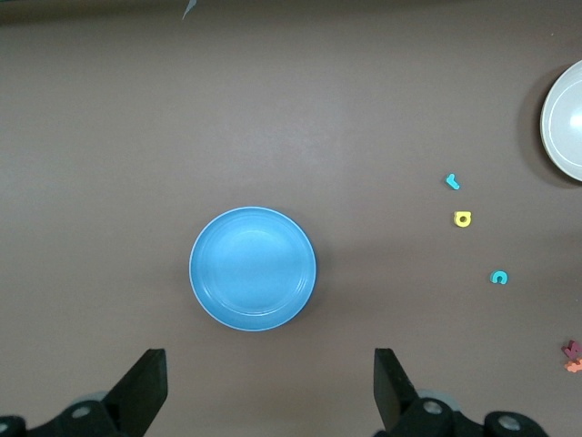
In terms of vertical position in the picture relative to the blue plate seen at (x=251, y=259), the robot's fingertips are further down.
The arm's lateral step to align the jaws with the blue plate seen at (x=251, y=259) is 5.9 centimeters left.
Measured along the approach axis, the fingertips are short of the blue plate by 40.4 centimeters.
